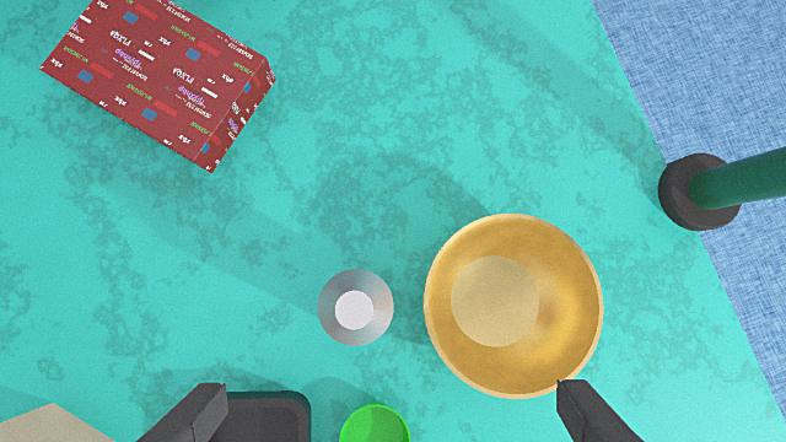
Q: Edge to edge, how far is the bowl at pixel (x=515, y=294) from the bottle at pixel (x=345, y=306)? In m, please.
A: 0.03
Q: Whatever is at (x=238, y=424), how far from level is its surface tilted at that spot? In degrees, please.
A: 0
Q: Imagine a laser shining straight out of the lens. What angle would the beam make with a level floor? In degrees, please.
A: 81
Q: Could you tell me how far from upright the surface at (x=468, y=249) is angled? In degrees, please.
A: 42
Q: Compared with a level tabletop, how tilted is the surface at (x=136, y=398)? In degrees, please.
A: 0
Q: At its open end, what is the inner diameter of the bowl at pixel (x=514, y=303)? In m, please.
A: 0.17
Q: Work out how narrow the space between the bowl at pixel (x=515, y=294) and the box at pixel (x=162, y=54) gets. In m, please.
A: 0.26
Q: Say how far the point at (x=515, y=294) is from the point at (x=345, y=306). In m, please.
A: 0.22
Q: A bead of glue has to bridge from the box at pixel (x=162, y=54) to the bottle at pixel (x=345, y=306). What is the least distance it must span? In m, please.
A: 0.18
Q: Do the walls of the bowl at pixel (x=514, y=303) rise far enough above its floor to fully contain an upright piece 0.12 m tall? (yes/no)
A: No.
